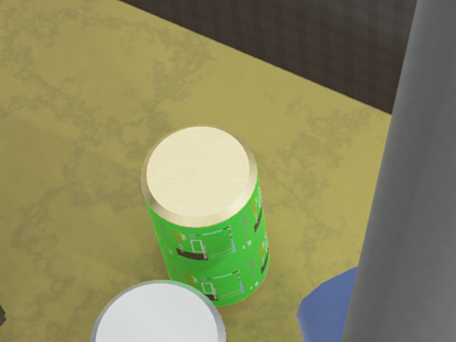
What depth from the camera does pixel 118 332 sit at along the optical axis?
2.340 feet

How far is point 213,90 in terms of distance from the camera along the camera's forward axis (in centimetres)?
91.2

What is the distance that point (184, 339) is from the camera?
708mm

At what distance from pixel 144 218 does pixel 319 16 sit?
0.923ft

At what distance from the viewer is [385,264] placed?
0.493m

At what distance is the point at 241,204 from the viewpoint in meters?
0.734

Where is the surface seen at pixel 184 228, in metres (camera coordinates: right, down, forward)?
(-0.024, 0.032, 0.734)

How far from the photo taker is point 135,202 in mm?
876

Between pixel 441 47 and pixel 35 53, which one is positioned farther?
pixel 35 53

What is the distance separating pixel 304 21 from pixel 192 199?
385 millimetres

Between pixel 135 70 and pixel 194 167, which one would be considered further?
pixel 135 70

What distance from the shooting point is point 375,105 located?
1138 mm

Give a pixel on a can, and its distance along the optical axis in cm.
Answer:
[207,211], 73.0 cm

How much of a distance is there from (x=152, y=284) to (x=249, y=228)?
0.231ft

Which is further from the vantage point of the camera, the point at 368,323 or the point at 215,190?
the point at 215,190

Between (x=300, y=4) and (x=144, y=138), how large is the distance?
232 millimetres

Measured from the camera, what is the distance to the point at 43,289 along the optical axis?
0.851 metres

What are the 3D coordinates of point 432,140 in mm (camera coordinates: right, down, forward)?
(63, -9, 408)
